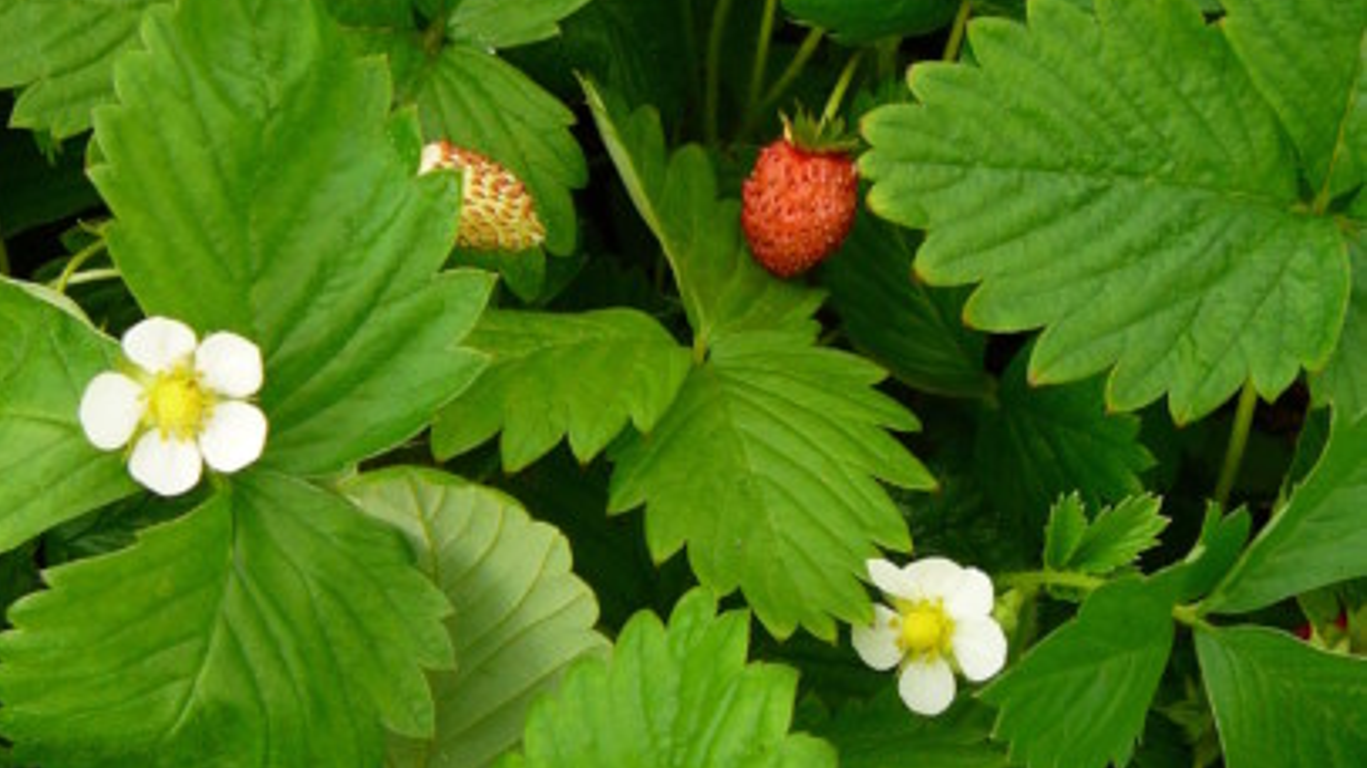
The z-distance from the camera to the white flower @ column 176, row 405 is 11 inches.
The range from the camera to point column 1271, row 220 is 12 inches.
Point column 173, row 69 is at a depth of 11 inches.
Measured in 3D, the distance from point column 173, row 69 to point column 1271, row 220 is 4 inches.
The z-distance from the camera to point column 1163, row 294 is 12 inches.
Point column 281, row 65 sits 11 inches from the camera.
